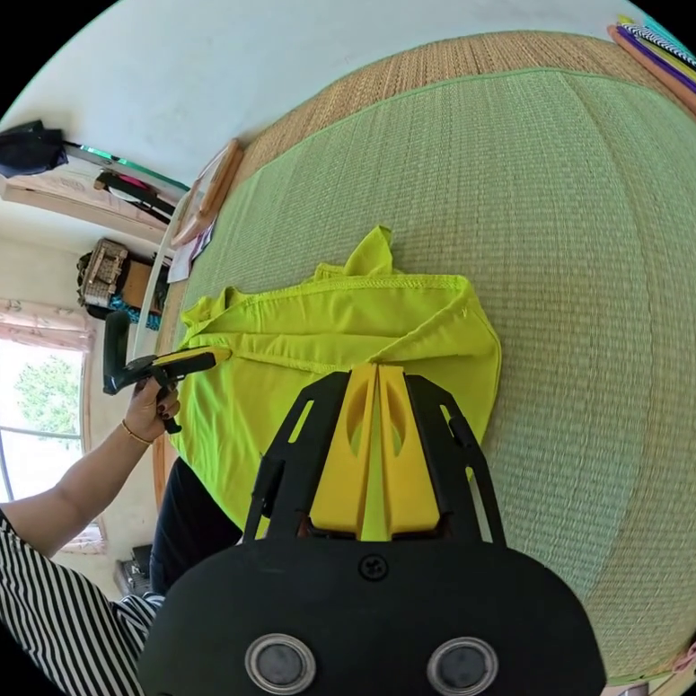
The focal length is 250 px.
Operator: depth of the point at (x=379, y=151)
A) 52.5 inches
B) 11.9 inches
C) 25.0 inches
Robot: B
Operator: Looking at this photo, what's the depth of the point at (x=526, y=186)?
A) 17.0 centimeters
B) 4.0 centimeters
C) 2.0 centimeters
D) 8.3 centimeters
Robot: A
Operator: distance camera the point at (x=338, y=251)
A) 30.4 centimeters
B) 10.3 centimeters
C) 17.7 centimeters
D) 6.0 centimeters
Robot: A
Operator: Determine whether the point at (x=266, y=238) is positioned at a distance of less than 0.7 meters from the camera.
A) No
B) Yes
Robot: B
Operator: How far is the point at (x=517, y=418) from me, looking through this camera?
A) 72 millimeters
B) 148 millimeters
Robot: B
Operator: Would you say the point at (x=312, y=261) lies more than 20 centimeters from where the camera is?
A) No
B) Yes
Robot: B
